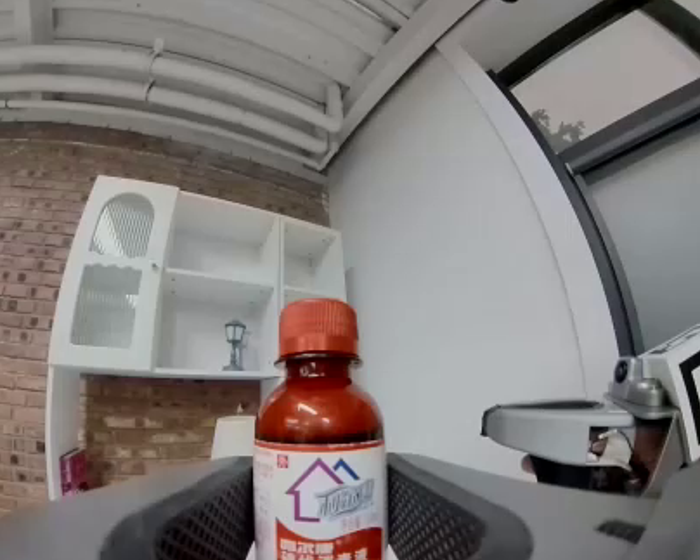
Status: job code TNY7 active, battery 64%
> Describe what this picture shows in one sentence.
A reddish-brown bottle with a red cap and a printed label stands close to the camera between dark gripper parts, with a white cabinet, a brick wall and white ceiling pipes behind it.
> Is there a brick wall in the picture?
Yes, there is a brick wall in the background.
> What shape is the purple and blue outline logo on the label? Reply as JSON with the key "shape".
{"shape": "house"}
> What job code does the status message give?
Job code TNY7
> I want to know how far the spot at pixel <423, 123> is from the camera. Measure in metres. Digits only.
1.213
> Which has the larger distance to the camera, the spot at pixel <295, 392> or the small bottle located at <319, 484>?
spot at pixel <295, 392>
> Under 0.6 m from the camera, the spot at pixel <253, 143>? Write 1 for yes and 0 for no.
0
